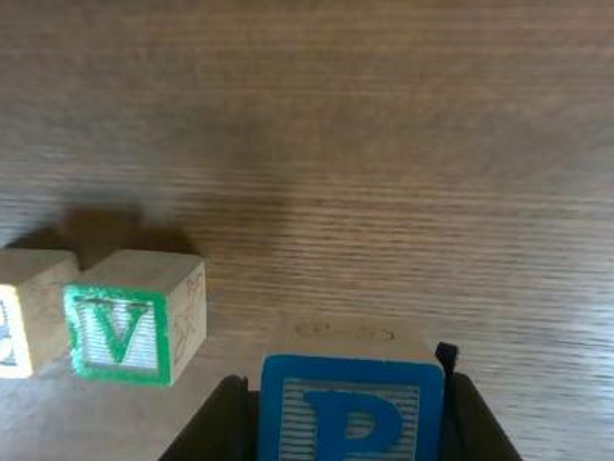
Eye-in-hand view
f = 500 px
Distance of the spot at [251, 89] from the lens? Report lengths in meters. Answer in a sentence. From where the picture was taken, the spot at [251, 89] is about 0.145 meters away.
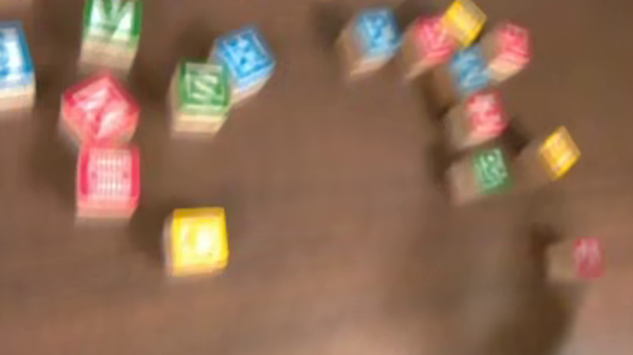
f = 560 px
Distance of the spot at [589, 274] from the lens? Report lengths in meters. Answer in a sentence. From where the picture was taken, the spot at [589, 274] is about 0.459 meters away.
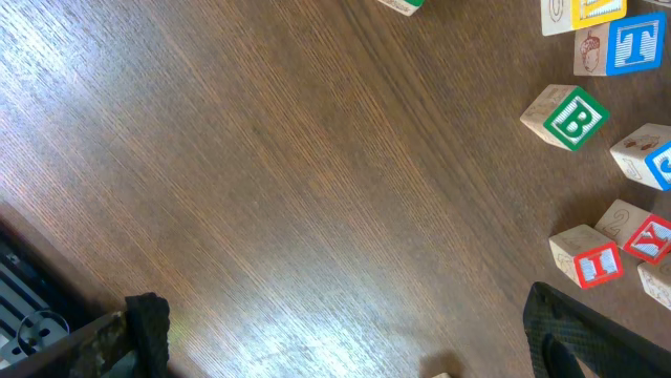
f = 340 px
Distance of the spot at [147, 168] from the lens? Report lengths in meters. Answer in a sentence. From where the picture was taken, the spot at [147, 168] is about 0.264 meters away.
